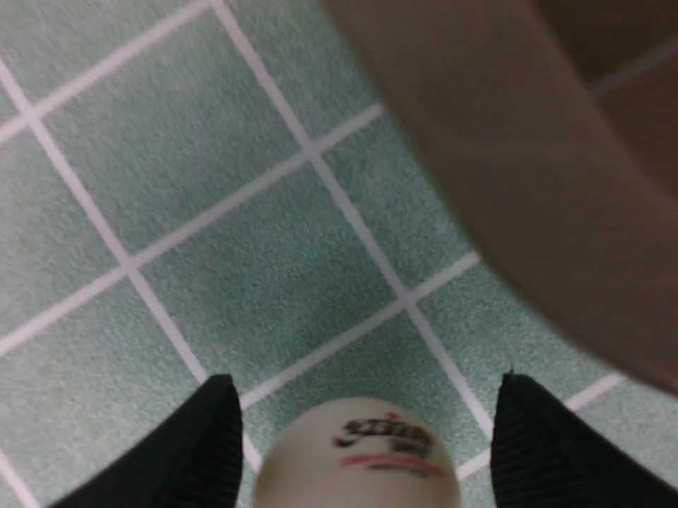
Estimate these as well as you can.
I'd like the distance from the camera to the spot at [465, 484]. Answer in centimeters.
13.7cm
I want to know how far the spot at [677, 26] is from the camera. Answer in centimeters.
13.3cm
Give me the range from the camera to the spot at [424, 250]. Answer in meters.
0.137m
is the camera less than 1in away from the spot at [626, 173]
no
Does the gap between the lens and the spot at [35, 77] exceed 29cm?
no
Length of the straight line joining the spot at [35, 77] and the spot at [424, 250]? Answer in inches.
3.6in
